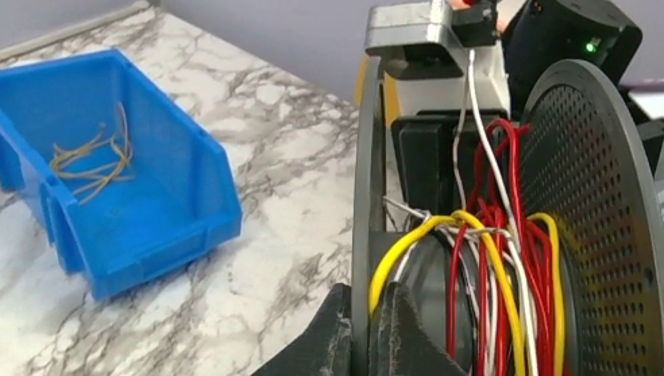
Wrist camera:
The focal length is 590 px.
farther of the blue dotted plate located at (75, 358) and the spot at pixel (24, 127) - not in this picture
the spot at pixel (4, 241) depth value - 591 millimetres
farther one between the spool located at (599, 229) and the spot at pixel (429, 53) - the spot at pixel (429, 53)
